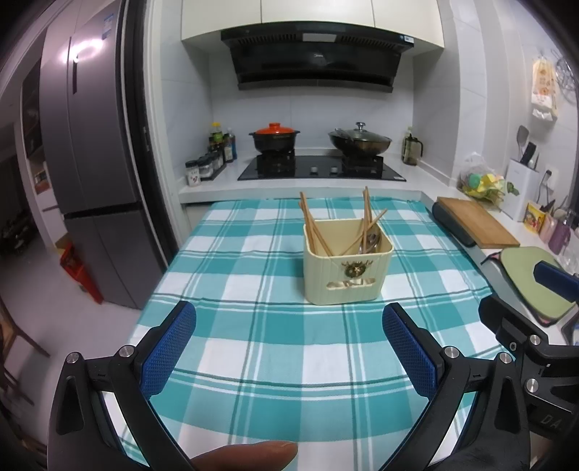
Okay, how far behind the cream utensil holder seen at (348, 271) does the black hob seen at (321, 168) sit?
It's 64.3 cm farther away.
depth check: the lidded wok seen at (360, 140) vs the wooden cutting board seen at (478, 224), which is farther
The lidded wok is further away.
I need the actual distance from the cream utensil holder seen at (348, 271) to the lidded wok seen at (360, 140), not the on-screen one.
Around 73.0 cm, point to point.
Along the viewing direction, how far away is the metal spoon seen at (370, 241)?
44.7 cm from the camera.
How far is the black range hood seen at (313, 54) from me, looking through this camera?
82.8 cm.
